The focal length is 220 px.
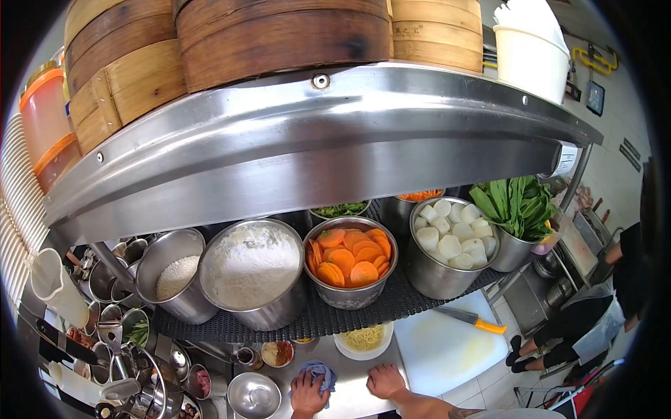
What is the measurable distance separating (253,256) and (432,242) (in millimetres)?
292

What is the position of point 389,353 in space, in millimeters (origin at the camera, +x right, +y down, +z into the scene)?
(205, 467, 577)

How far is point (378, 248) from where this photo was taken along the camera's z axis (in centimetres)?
30.5

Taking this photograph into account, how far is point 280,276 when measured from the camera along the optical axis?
34.2cm

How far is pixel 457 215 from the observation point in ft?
1.036

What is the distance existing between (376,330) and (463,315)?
335mm

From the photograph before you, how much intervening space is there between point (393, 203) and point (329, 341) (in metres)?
0.511

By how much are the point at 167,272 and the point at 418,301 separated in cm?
45.8

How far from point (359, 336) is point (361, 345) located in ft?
0.112

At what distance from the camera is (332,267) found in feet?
0.897

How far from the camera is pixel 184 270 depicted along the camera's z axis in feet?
1.079

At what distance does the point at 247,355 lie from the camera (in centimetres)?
53.3

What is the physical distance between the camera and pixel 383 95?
101 mm

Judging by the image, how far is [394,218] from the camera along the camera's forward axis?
41.7cm

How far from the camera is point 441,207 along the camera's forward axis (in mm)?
324

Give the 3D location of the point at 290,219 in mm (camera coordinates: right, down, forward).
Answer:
(-64, 15, 379)

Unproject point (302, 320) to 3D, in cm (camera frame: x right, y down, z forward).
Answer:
(-3.8, 17.3, 31.0)
